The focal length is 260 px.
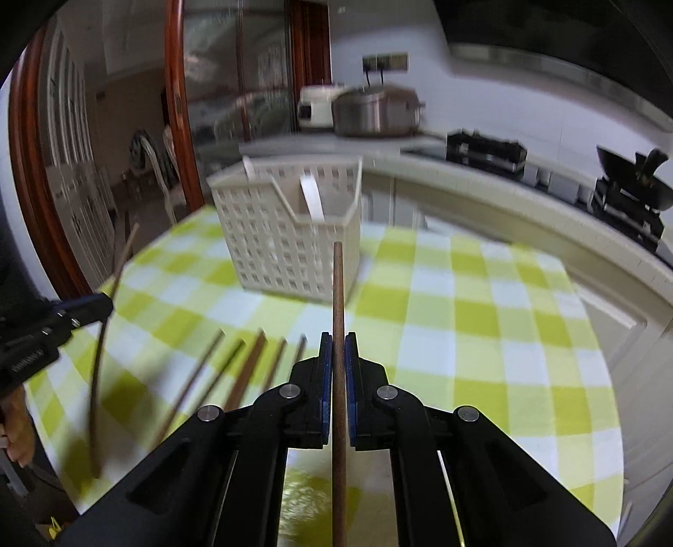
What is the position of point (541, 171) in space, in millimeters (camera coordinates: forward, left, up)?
(383, -422, 222)

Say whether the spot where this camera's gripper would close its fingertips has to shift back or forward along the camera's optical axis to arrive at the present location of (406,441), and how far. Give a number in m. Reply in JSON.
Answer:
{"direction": "back", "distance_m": 0.073}

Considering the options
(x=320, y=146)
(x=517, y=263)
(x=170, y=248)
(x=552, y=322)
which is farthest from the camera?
(x=320, y=146)

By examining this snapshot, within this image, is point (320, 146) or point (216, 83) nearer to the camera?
point (320, 146)

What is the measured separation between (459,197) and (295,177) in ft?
1.131

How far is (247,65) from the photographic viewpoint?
91.7 cm

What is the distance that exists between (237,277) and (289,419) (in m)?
0.272

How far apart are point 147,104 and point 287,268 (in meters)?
5.798

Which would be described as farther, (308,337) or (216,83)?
(216,83)

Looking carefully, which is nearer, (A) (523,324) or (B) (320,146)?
(A) (523,324)

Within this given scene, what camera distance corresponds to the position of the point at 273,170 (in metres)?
0.292

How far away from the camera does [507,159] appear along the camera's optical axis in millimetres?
514

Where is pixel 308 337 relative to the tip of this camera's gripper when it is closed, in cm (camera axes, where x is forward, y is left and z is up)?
(13.2, 3.2, -2.4)

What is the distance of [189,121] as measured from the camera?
87.0 centimetres

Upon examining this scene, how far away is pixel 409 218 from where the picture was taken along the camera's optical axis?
1.959 ft

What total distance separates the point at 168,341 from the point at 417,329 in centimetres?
28.6

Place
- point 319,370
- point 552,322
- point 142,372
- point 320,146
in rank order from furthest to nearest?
point 320,146 > point 552,322 > point 142,372 > point 319,370

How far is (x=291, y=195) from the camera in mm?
300

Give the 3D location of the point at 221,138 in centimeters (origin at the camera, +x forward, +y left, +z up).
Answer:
(104.1, 57.1, 68.0)

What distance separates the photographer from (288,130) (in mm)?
1316

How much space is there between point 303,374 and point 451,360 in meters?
0.189

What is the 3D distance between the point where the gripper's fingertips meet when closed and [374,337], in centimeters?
13.6

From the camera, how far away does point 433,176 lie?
18.43 inches

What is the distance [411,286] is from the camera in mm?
320

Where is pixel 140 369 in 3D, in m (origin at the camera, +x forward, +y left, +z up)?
(0.217, 0.224, -0.103)

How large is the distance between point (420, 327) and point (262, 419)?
0.749 ft

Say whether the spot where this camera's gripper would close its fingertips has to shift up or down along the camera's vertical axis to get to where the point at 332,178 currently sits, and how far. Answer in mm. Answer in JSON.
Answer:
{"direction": "up", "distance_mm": 150}
